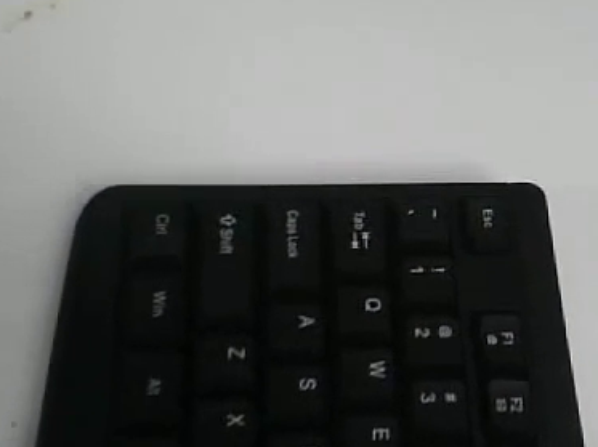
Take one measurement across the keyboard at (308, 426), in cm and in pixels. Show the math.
Physical span ≈ 14.5 cm
Edges: (36, 444), (576, 409)
Span in the image = √((576 - 36)² + (444 - 409)²) = 541 px
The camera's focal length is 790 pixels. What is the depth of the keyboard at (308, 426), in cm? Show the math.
Depth = focal length · physical span / span in the image = 790 · 14.5 / 541 = 21.2 cm
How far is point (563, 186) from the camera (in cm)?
26.4
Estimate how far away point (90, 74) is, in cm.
26.9
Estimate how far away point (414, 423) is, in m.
0.209
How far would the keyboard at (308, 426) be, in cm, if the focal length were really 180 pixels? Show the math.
Depth = focal length · physical span / span in the image = 180 · 14.5 / 541 = 4.8 cm
